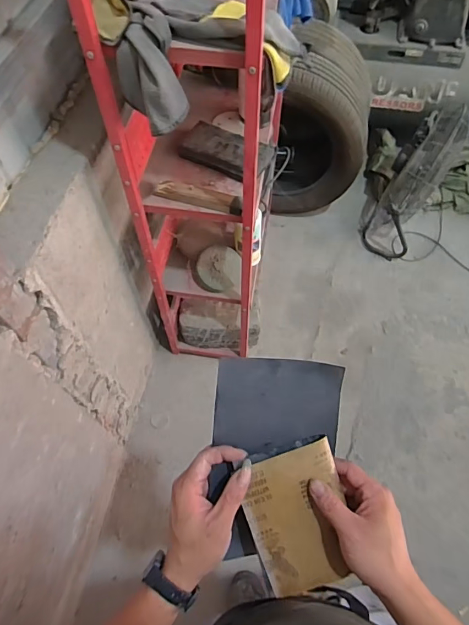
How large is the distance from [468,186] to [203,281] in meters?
1.510

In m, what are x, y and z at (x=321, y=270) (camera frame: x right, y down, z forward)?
(0.383, -0.185, 1.886)

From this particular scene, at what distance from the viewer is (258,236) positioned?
1.256 metres

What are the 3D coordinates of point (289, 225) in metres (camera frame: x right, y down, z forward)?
(0.259, -0.408, 2.010)

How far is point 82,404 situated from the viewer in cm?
107.9

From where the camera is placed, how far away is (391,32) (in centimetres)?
185.5

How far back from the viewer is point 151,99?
0.728 meters

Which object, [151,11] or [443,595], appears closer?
[151,11]

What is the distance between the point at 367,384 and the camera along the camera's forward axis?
1588mm

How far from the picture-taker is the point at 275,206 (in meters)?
1.979

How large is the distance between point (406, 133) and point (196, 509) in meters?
2.074

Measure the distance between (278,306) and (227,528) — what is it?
1.404m

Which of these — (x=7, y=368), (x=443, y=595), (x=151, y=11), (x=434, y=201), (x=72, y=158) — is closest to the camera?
(x=151, y=11)

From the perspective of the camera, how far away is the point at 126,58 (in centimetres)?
71.0

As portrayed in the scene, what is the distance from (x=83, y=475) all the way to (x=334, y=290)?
3.932ft

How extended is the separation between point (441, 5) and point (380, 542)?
2.001 meters

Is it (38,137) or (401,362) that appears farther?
(401,362)

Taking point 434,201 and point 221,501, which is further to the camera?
point 434,201

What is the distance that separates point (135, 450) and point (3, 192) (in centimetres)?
92.0

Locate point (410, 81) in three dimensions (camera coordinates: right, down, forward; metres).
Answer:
(0.766, -1.006, 1.872)

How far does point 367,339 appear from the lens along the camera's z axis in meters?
1.702

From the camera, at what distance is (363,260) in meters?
1.897

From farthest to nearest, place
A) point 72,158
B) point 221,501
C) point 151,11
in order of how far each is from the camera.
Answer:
point 72,158
point 151,11
point 221,501
